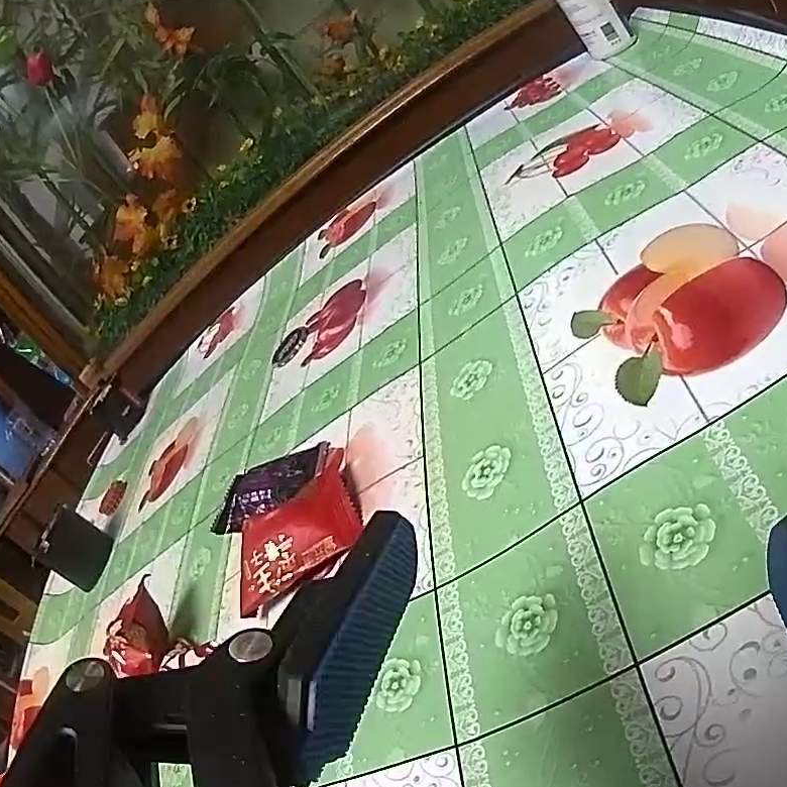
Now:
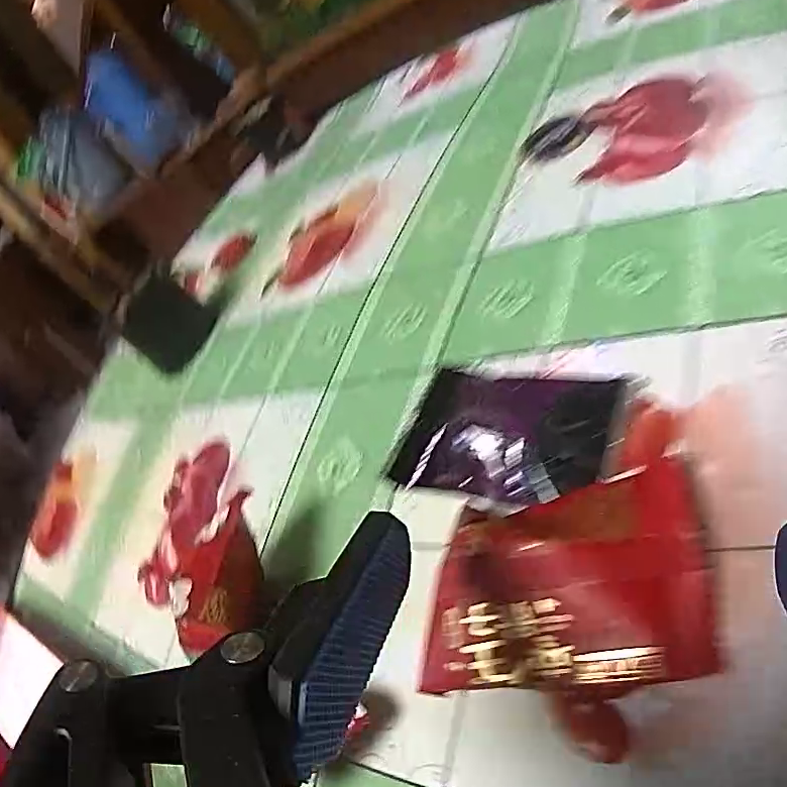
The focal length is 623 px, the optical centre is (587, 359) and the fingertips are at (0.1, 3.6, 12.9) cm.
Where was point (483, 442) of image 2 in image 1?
[254, 496]
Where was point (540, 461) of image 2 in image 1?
[281, 493]
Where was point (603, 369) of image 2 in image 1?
[311, 445]
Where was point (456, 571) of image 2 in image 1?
[244, 545]
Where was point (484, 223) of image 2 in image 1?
[257, 410]
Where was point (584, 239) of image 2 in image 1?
[304, 393]
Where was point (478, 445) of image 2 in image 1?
[252, 498]
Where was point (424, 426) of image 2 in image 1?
[229, 504]
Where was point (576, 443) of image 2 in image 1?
[297, 480]
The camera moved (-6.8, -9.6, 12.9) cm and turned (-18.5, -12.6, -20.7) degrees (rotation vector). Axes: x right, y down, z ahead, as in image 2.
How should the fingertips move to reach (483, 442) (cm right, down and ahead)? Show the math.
In image 1: (254, 496)
Lens distortion: noticeable, but triangulation still works here
Without the rotation = (254, 496) rotated by (18.5, 12.6, 20.7) degrees = (421, 200)
Disparity in y = 200 - 442 = -242 px
Pixels from centre = 200 - 359 = -159 px
Depth = (focal length * move down - pixels from centre * move ahead) / disparity = (623 * (-9.6) - (-159) * 12.9) / (-242) = (-5980.8 - (-2051.1)) / (-242) = -3929.7 / (-242) = 16.2 cm
Right of the camera = (x - centre x) * depth / focal length = (483 - 587) * 16.2 / 623 = -2.7 cm
Down from the camera = (y - centre y) * depth / focal length = (442 - 359) * 16.2 / 623 = 2.2 cm
Offset = (right, down, depth) - fingertips = (-2.7, 2.2, 16.2) - (0.1, 3.6, 12.9) = (-2.8, -1.4, 3.3) cm
Between the fingers? no
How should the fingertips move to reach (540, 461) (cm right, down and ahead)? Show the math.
In image 1: (281, 493)
Lens distortion: noticeable, but triangulation still works here
Without the rotation = (281, 493) rotated by (18.5, 12.6, 20.7) degrees = (443, 206)
Disparity in y = 206 - 461 = -255 px
Pixels from centre = 206 - 359 = -153 px
Depth = (focal length * move down - pixels from centre * move ahead) / disparity = (623 * (-9.6) - (-153) * 12.9) / (-255) = (-5980.8 - (-1973.7)) / (-255) = -4007.1 / (-255) = 15.7 cm
Right of the camera = (x - centre x) * depth / focal length = (540 - 587) * 15.7 / 623 = -1.2 cm
Down from the camera = (y - centre y) * depth / focal length = (461 - 359) * 15.7 / 623 = 2.6 cm
Offset = (right, down, depth) - fingertips = (-1.2, 2.6, 15.7) - (0.1, 3.6, 12.9) = (-1.3, -1.0, 2.8) cm
Between the fingers? no
